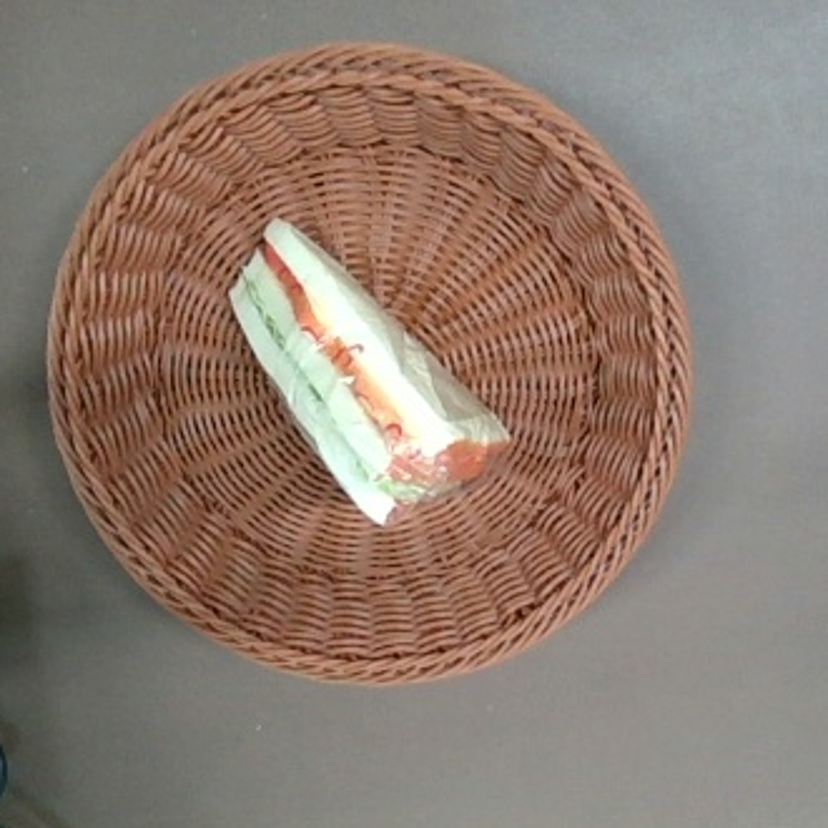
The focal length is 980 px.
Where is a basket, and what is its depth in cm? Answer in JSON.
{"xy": [477, 212], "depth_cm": 45.5}
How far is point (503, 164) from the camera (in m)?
0.434
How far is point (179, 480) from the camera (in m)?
0.495
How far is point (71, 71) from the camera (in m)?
0.448
